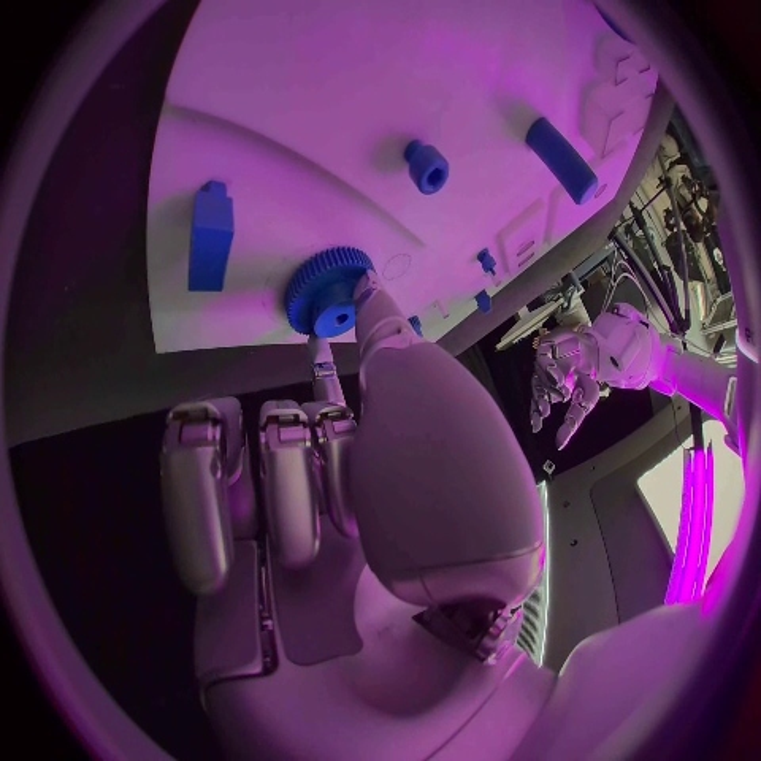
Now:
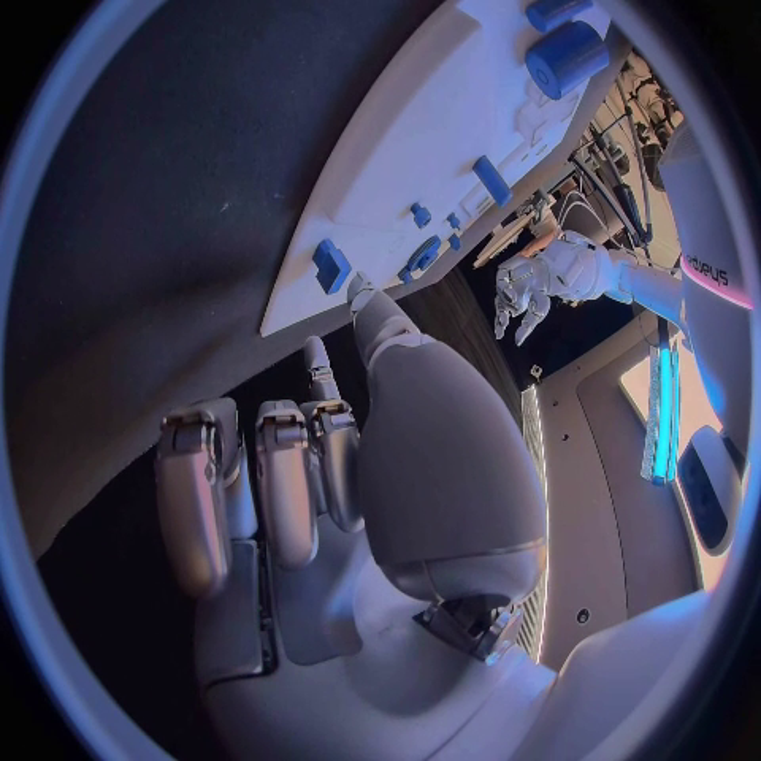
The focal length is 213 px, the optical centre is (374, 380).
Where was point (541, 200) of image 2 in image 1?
[571, 286]
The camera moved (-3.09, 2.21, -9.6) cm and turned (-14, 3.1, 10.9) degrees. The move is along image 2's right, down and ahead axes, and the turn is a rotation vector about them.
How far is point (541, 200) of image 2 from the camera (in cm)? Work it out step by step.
In image 1: (571, 286)
Lens distortion: too large to triangulate
Depth ≈ 94.5 cm
